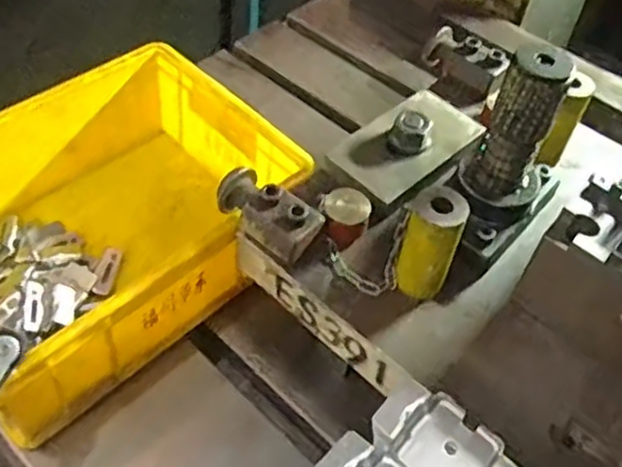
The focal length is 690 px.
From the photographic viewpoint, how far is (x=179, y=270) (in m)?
0.587

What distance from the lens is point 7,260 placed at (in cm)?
69.3

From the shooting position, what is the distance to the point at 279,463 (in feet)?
2.015

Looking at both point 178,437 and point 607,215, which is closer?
point 607,215

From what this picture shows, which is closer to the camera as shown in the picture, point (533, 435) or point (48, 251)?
point (533, 435)

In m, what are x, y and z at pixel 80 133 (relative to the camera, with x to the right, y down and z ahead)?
(-0.253, -0.112, 0.744)

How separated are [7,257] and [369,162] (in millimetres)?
372

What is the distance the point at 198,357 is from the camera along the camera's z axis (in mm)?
667

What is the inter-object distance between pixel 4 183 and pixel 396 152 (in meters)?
0.404

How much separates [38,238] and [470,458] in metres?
0.480

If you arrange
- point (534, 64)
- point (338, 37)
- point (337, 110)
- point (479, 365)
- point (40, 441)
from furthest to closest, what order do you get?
point (338, 37), point (337, 110), point (40, 441), point (479, 365), point (534, 64)

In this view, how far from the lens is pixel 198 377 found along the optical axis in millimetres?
654

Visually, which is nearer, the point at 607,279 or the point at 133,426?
the point at 607,279

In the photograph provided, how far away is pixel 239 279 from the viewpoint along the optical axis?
71.7cm

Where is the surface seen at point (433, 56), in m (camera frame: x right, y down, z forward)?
(0.140, -0.204, 0.768)

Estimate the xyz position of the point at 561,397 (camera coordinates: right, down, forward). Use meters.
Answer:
(0.183, 0.116, 0.531)

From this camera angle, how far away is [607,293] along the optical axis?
0.507 metres

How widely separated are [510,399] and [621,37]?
1.644 m

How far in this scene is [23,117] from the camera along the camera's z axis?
68.7 centimetres

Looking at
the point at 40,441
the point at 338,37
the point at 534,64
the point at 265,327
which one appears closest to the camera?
the point at 534,64

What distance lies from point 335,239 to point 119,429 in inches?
9.81

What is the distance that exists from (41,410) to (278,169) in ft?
0.991

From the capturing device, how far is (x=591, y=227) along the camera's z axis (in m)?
0.512
